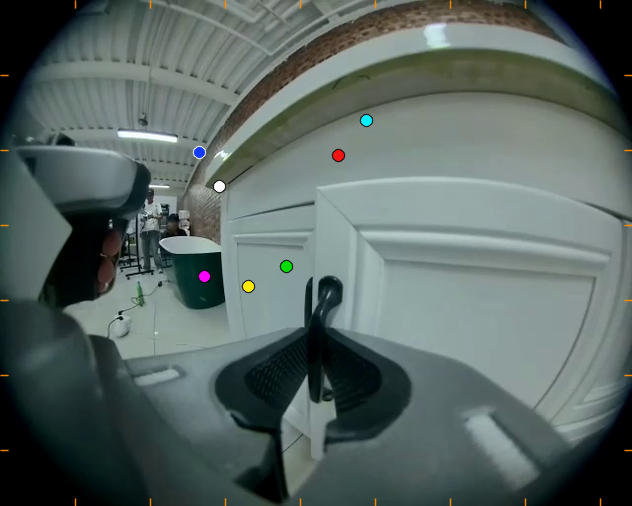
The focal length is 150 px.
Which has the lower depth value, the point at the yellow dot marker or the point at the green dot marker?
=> the point at the green dot marker
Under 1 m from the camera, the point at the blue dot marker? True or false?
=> false
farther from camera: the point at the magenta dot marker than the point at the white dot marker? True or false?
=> true
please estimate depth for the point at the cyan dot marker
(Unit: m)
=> About 0.110 m.
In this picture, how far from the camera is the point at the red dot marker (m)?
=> 0.134 m, roughly.
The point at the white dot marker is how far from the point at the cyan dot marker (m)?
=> Looks like 0.354 m.
